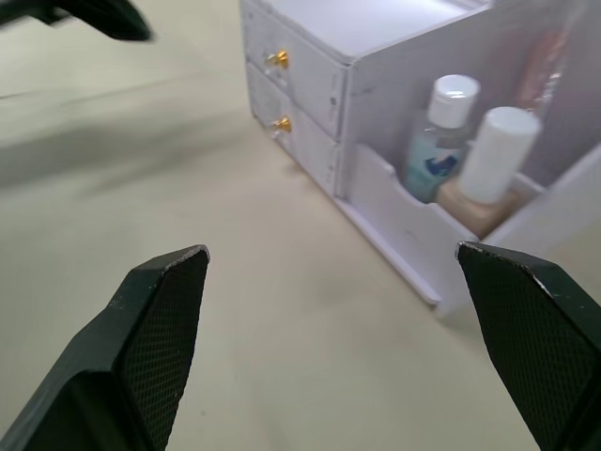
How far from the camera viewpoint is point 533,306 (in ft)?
0.23

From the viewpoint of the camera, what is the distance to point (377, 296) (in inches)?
9.48

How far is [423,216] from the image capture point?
21.4 centimetres

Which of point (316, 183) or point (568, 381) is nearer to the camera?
point (568, 381)

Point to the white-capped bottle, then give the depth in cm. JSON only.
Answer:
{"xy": [491, 162], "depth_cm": 18.0}

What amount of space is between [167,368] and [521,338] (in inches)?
2.77

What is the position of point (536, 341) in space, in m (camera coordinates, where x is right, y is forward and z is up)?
(0.044, 0.069, -0.023)

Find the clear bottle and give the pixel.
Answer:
(442, 136)

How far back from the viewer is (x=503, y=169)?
0.581ft

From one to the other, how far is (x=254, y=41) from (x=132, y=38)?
0.09m

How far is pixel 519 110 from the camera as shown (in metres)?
0.17

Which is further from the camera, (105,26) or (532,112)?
(105,26)

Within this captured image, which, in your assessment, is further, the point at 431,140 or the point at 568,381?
the point at 431,140

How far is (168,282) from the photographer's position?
0.07 metres

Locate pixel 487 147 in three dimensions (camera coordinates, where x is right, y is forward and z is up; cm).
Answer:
(9.0, 17.9, 3.7)

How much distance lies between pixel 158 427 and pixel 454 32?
0.25m

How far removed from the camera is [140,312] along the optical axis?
0.06 metres

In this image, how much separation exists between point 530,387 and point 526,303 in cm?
1.6

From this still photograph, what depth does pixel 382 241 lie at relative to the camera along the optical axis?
25.8cm
